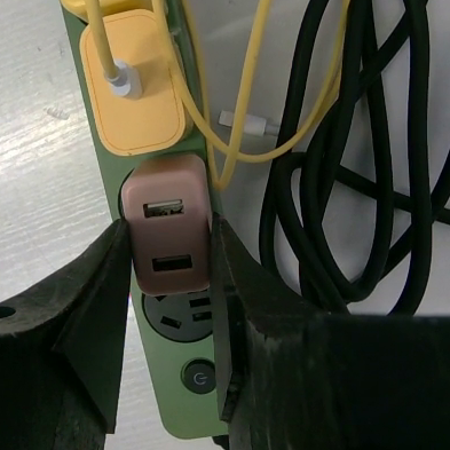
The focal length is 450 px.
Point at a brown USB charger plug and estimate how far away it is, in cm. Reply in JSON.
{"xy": [166, 200], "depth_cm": 13.8}
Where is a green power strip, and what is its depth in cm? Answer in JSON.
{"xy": [189, 415], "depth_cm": 20.3}
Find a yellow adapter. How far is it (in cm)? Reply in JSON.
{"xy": [145, 125], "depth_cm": 13.4}
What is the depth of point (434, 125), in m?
0.202
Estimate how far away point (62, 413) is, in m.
0.069
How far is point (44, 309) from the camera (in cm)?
7.7
